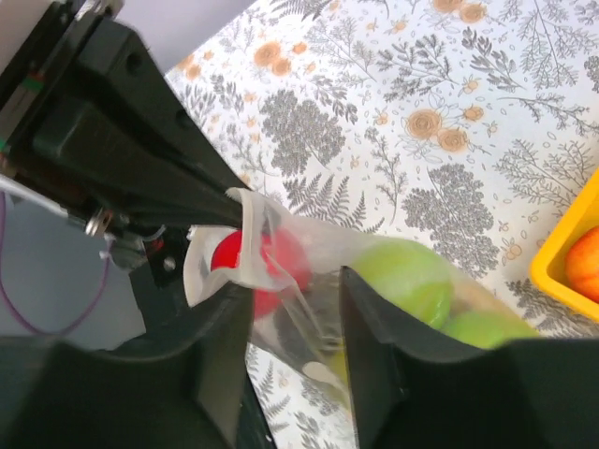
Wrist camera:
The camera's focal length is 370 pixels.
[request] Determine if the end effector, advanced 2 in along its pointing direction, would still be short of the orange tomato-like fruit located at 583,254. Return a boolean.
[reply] true
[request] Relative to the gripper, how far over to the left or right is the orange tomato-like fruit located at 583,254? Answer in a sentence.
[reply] To be in line with the orange tomato-like fruit located at 583,254, the fingertips should slide 232 mm right.
